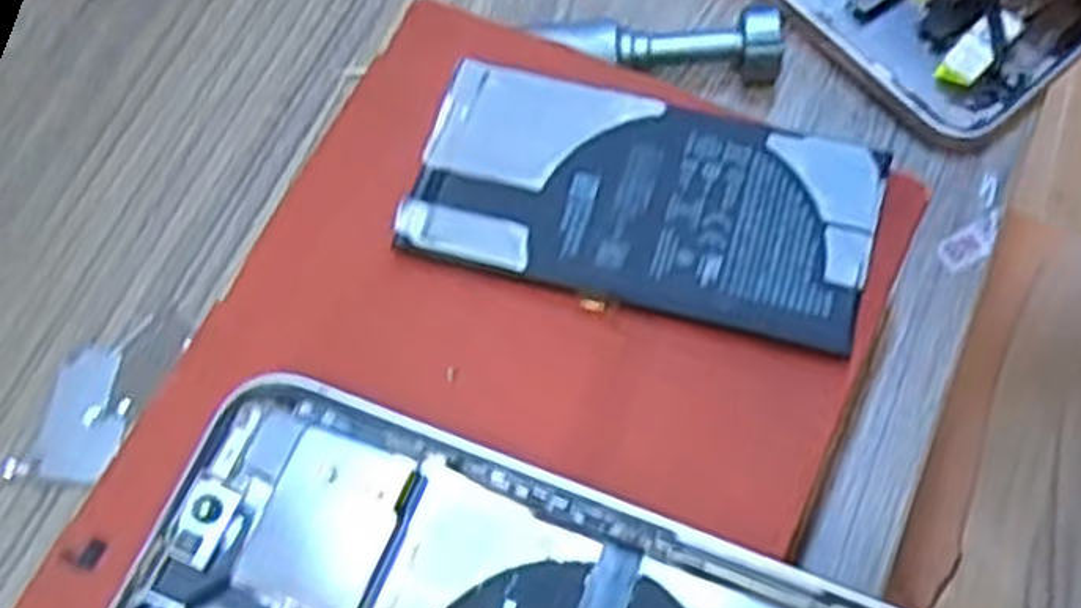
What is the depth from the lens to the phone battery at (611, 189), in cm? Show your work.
Opposite edges: (423, 150), (870, 257)
True size parallel to the image plane: about 8.7 cm
Apparent size = sqrt((870 - 423)^2 + (257 - 150)^2) = 460 px
Focal length: about 1120 px
Depth = focal length * true size / apparent size = 1120 * 8.7 / 460 = 21.2 cm
